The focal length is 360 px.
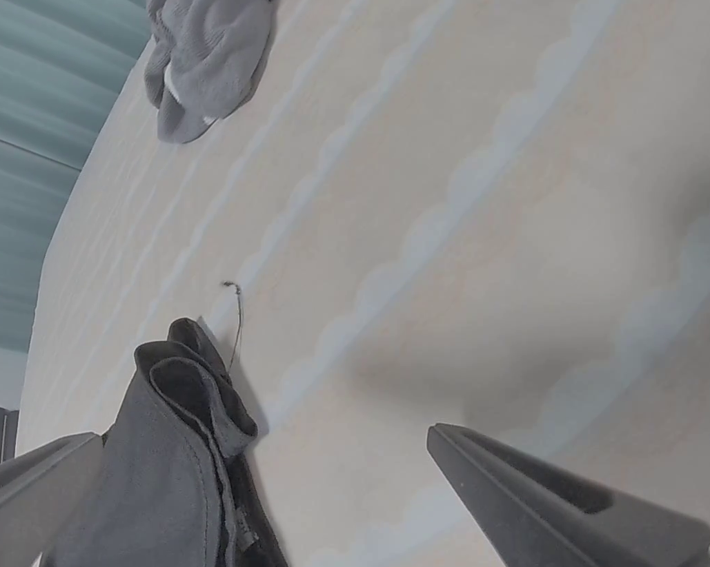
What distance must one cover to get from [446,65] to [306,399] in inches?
6.40

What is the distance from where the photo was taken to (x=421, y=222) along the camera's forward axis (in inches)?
5.61

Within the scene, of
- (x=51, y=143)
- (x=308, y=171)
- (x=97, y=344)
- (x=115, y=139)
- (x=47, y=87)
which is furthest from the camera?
(x=51, y=143)

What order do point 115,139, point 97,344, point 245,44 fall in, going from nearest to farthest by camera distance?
point 245,44
point 97,344
point 115,139

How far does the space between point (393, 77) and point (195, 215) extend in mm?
185

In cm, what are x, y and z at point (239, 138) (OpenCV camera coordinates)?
(-8.5, -11.2, 25.1)

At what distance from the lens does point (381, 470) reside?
0.13m

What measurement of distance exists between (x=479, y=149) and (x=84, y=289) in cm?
58.9

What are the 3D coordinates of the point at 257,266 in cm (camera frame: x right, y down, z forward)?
(-5.5, -1.0, 19.9)

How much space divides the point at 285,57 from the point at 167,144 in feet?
0.69

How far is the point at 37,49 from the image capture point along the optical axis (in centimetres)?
82.9

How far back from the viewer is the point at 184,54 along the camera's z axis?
247 mm

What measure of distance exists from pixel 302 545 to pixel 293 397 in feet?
0.21

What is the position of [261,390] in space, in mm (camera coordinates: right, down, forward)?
(-45, 54, 171)

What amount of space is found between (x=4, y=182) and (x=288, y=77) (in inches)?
69.70

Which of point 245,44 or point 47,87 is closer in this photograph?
point 245,44

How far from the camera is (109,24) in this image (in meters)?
0.93

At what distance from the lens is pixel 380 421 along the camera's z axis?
13.2 cm

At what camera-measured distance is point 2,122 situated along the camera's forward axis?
91.3cm

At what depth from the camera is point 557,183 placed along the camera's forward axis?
0.372 feet

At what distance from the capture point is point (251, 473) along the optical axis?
158 mm

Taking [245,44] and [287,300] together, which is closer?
[287,300]

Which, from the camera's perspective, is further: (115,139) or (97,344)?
(115,139)
